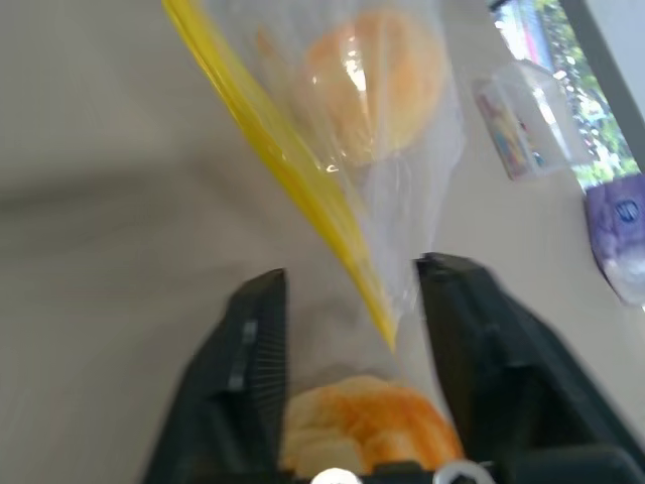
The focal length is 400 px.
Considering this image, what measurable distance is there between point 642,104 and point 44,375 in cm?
74.9

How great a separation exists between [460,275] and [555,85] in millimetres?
403

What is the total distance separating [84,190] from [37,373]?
4.8 cm

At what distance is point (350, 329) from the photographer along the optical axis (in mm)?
146

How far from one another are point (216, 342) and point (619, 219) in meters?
0.46

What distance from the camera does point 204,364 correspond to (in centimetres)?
6.6

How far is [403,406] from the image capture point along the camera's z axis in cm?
10.6

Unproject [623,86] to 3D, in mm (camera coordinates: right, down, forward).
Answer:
(448, -229, 574)

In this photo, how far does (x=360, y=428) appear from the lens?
99mm

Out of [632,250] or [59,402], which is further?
[632,250]

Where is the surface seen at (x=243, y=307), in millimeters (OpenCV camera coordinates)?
(-14, 12, 77)

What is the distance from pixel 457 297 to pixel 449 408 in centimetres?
2.4

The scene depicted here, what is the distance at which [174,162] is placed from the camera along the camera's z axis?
12.7cm

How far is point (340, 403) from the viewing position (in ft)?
0.35

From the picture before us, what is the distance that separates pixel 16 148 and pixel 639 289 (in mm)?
514

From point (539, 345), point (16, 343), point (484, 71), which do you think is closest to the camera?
point (539, 345)

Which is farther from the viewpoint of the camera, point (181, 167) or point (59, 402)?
point (181, 167)

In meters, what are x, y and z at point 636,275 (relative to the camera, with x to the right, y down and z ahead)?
(0.319, 0.033, 0.392)

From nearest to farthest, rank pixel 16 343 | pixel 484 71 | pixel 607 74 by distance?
pixel 16 343 < pixel 484 71 < pixel 607 74

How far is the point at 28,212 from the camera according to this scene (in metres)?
0.10

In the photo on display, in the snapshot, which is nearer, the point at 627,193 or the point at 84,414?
the point at 84,414

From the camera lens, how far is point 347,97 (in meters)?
0.14

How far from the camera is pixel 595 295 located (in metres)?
0.38
